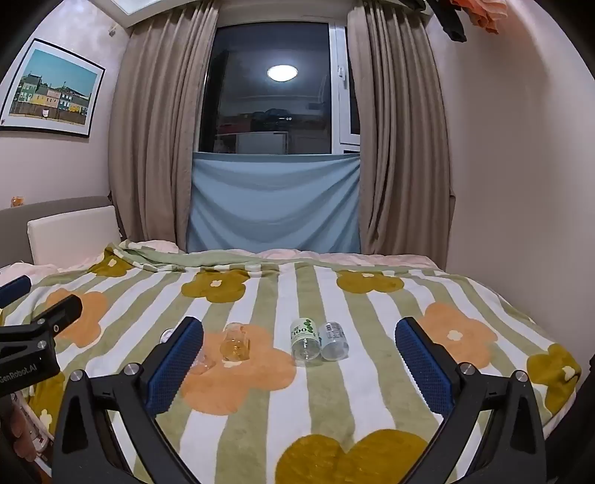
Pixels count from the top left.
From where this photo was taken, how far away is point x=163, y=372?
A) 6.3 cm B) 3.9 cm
A) 6.3 cm
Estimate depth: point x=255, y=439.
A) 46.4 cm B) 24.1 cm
B) 24.1 cm
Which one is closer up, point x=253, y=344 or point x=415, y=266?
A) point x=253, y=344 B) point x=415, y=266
A) point x=253, y=344
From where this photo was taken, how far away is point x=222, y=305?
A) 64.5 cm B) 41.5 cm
A) 64.5 cm
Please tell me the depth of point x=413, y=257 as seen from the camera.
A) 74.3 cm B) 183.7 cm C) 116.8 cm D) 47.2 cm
C) 116.8 cm
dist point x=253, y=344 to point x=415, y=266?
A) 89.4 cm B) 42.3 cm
A) 89.4 cm
